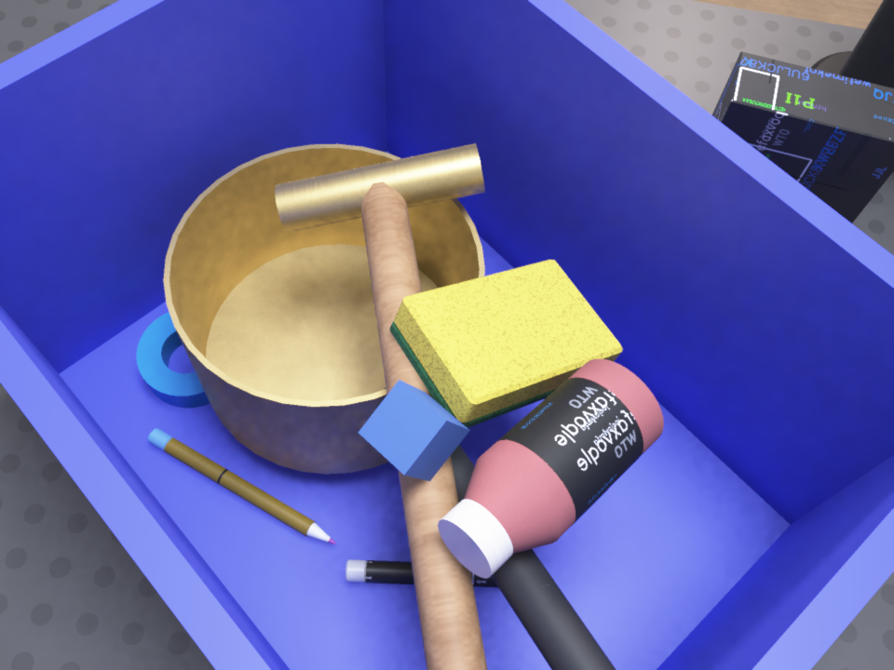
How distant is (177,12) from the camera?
42.4cm

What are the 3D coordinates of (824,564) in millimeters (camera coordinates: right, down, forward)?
(144, 87, 335)

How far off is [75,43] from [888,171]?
409 mm

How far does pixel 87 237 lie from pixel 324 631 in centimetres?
25.7

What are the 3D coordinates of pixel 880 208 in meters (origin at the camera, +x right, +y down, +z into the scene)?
(0.319, -0.093, 0.648)

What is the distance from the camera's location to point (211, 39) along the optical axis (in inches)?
17.77

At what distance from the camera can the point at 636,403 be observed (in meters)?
0.378

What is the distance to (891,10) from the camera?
1.880 ft

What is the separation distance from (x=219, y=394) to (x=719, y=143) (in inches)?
10.82

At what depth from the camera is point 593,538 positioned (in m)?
0.525

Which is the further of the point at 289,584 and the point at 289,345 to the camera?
the point at 289,345

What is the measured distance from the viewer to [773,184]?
378 millimetres

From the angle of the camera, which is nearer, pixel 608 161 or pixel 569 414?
pixel 569 414

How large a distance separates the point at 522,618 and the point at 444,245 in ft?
0.799

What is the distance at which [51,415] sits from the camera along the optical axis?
1.043 ft

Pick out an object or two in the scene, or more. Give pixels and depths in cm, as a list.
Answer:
- pot [324, 342]: 55.1 cm
- pen [237, 485]: 52.1 cm

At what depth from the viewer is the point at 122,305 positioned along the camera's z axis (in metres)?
0.556

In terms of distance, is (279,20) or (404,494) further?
(279,20)
